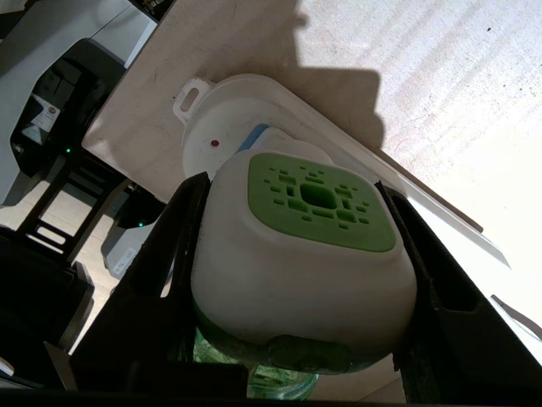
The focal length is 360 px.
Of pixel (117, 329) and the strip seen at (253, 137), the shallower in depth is pixel (117, 329).
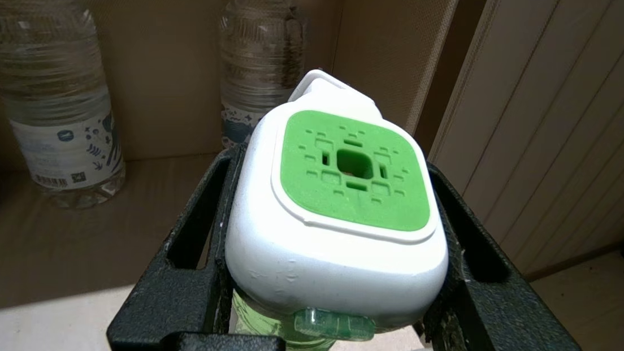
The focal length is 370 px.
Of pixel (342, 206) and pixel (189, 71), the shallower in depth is pixel (342, 206).
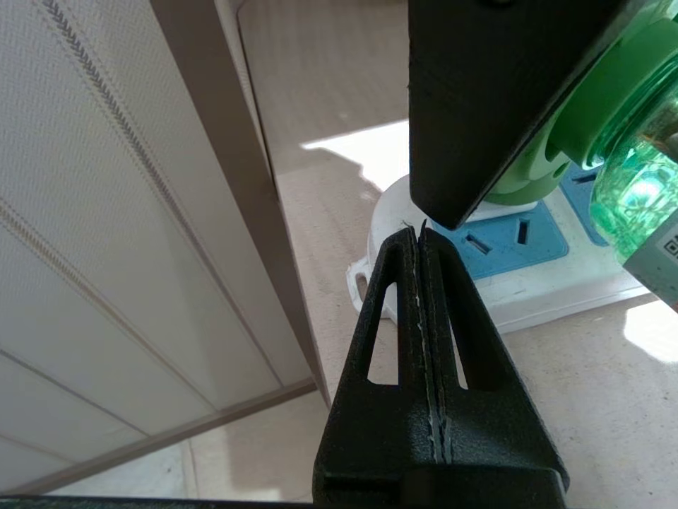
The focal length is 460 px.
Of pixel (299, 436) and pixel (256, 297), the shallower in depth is pixel (256, 297).
